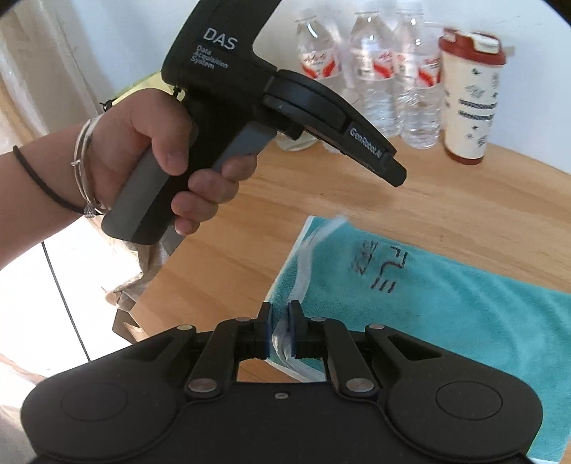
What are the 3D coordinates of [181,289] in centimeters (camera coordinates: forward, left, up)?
(35.1, 14.3, -5.5)

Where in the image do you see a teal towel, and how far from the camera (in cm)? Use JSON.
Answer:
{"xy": [446, 300], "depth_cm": 22.9}

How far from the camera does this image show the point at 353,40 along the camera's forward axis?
283 millimetres

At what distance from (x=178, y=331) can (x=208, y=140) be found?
0.348 feet

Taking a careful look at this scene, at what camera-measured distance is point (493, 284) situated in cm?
21.4

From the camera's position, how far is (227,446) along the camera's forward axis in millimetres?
39

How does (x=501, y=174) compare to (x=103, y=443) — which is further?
(x=501, y=174)

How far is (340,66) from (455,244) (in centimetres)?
32.4

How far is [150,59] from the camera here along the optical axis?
538mm

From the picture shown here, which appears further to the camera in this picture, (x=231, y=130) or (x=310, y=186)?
(x=310, y=186)

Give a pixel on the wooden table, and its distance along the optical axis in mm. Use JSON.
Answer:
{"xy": [463, 200], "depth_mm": 288}

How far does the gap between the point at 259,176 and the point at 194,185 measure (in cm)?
30.1

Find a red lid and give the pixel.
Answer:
[461, 46]

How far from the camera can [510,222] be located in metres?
0.25

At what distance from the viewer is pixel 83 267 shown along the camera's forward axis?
0.67m

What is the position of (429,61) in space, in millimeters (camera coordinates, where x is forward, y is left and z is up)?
(239, -187, 241)

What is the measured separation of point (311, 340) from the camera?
94mm

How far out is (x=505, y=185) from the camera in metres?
0.27

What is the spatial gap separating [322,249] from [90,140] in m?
0.26

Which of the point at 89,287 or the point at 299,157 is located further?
the point at 89,287
